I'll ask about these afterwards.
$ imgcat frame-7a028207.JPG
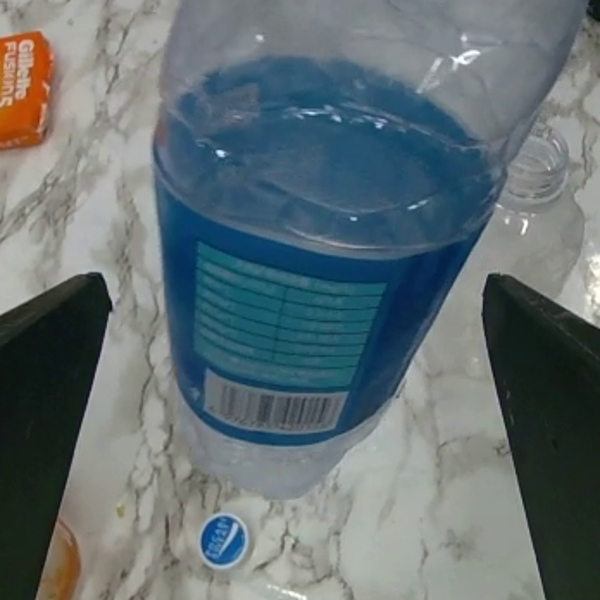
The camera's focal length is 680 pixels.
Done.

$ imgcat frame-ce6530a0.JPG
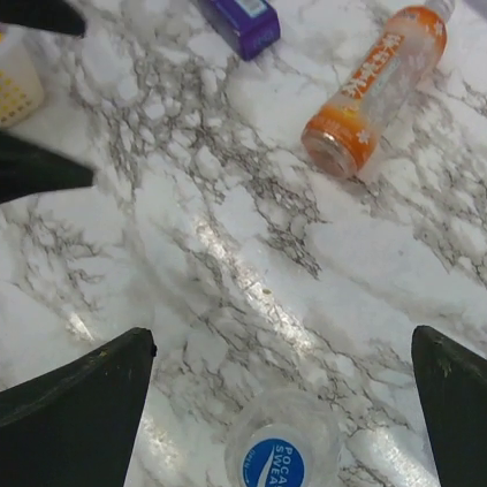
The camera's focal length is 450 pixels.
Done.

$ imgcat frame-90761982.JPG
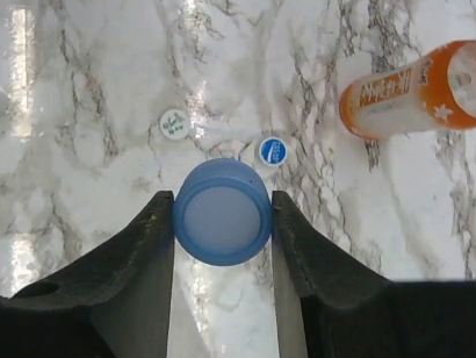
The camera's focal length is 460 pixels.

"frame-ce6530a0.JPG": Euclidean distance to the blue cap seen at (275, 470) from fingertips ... 6.4 cm
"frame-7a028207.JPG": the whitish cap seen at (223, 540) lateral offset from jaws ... Left 4.7 cm
